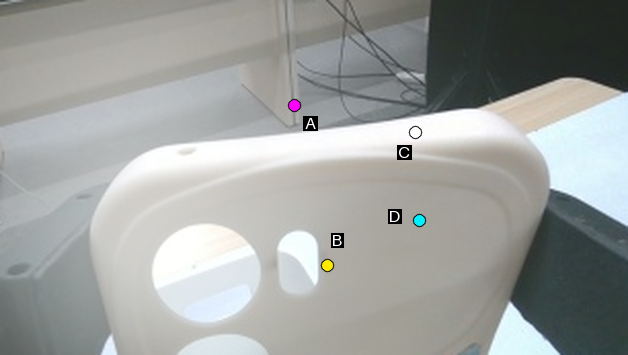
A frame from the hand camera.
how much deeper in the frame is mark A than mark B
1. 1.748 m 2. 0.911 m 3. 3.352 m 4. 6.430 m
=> 1
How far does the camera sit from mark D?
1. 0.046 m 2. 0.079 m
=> 2
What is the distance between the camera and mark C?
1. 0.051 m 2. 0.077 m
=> 2
